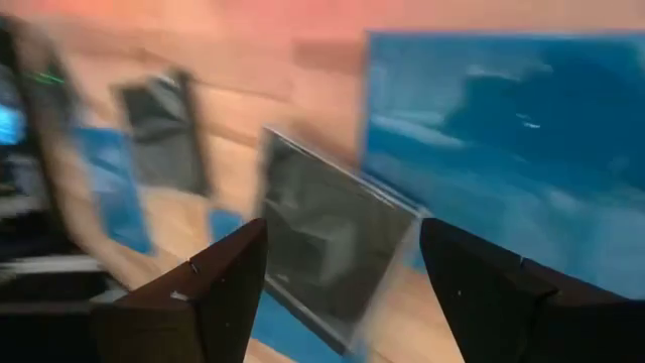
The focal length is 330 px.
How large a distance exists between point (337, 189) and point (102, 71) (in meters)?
0.334

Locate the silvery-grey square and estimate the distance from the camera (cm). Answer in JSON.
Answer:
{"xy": [323, 252], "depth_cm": 25.5}

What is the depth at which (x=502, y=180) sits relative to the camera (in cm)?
18.0

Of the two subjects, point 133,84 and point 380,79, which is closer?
point 380,79

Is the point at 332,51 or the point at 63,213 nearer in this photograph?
the point at 332,51

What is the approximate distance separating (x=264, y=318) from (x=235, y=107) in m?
0.222

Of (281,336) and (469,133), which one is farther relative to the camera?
(281,336)

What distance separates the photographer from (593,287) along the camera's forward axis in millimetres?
65

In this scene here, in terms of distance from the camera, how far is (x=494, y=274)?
2.93 inches

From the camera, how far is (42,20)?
417 millimetres

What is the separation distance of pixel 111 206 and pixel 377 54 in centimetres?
45.5

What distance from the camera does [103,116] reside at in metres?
0.410

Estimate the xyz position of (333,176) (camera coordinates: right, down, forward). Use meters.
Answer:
(0.008, -0.003, 0.231)

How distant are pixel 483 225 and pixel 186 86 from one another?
0.274m

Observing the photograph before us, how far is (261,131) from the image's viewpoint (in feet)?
0.896

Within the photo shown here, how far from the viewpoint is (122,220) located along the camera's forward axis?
0.471 metres

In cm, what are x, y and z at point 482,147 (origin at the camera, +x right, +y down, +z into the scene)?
(8.7, -1.8, 17.7)

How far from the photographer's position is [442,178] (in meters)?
0.197
